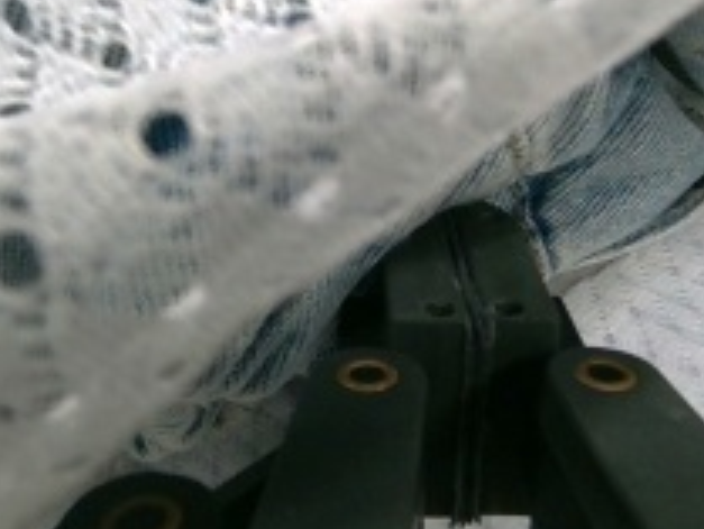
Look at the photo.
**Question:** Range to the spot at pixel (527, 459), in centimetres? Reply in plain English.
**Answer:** Measured from the camera, the spot at pixel (527, 459) is 8.2 centimeters away.

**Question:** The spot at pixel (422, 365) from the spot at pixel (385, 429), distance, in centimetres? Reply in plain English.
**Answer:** Straight-line distance, the spot at pixel (422, 365) to the spot at pixel (385, 429): 1.5 centimeters.

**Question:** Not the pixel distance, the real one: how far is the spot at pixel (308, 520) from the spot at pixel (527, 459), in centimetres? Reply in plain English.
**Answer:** As the crow flies, the spot at pixel (308, 520) to the spot at pixel (527, 459) is 3.5 centimeters.

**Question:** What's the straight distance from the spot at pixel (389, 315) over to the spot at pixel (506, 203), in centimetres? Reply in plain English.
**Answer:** distance from the spot at pixel (389, 315) to the spot at pixel (506, 203) is roughly 3.8 centimeters

